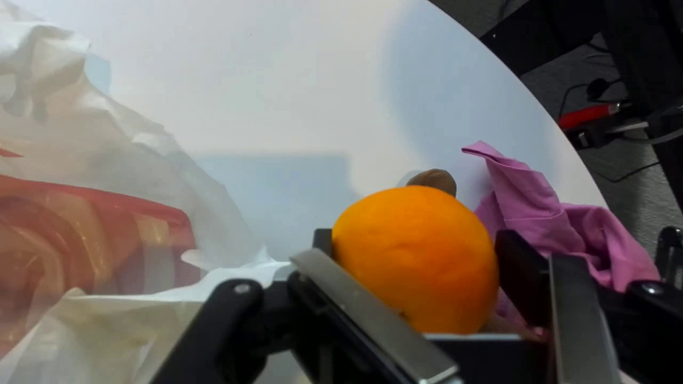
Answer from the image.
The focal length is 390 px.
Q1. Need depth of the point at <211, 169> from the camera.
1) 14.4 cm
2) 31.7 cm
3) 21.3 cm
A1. 2

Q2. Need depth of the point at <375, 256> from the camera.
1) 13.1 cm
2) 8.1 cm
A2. 1

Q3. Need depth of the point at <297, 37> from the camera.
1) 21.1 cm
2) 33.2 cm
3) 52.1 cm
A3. 2

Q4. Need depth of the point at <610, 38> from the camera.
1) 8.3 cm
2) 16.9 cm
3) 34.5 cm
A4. 3

